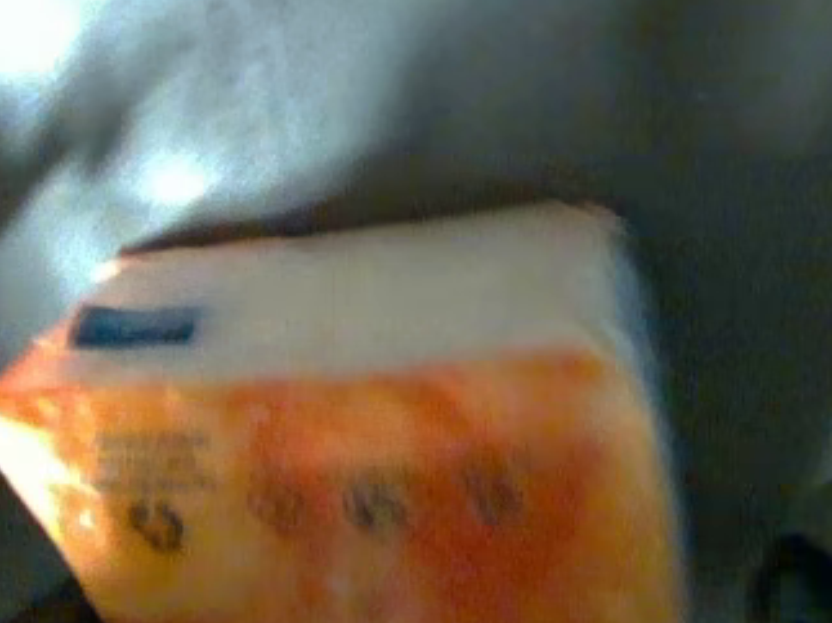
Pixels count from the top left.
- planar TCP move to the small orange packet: Left by 0.3 inches and up by 1.4 inches
